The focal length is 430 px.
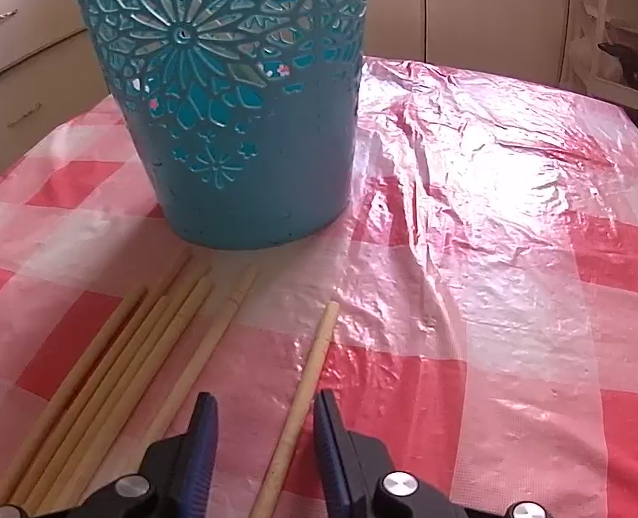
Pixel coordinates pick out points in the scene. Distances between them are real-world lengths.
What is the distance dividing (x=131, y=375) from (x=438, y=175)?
0.597ft

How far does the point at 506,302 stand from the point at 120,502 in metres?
0.148

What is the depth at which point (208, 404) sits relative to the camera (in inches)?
4.34

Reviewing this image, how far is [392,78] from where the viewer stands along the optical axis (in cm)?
34.3

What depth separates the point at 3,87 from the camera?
0.920 metres

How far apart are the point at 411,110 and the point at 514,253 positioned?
15.6cm

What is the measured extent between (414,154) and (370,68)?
0.162m

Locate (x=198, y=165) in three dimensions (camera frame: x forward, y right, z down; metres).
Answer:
(0.159, -0.046, -0.037)

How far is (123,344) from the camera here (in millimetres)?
147

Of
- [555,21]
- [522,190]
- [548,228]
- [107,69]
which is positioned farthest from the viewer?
[555,21]

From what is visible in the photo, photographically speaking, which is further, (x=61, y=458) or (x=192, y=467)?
(x=61, y=458)

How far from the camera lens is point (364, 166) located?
236mm

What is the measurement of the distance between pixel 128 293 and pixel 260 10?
12.4cm

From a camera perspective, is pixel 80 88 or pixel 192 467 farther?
pixel 80 88

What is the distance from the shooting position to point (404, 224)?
0.195 metres

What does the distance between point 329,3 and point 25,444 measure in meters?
0.186

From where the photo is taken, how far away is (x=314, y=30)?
0.131 metres

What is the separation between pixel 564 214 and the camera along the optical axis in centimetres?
20.0

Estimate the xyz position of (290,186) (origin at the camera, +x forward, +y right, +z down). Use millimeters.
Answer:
(171, -11, -29)

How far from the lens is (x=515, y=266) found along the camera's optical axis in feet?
0.567

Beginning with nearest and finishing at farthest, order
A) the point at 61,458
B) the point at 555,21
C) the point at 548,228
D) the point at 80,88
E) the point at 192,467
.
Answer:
the point at 192,467, the point at 61,458, the point at 548,228, the point at 555,21, the point at 80,88

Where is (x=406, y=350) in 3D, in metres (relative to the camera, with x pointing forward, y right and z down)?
(0.143, 0.031, 0.031)
